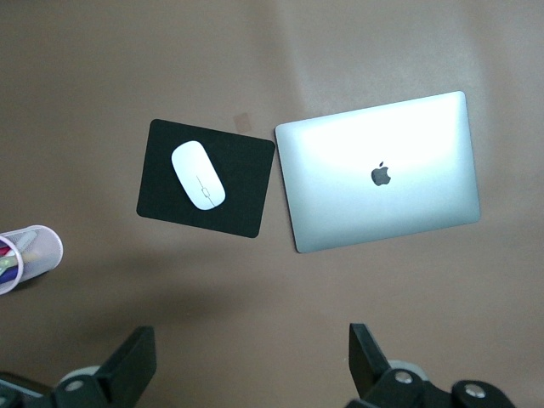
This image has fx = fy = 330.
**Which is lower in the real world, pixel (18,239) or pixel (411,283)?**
Pixel (411,283)

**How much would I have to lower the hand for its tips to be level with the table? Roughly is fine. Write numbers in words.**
Thirty-eight centimetres

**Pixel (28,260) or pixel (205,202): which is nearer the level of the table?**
Pixel (205,202)

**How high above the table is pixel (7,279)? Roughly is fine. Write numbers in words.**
Nine centimetres

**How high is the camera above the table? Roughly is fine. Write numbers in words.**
Fifty-four centimetres

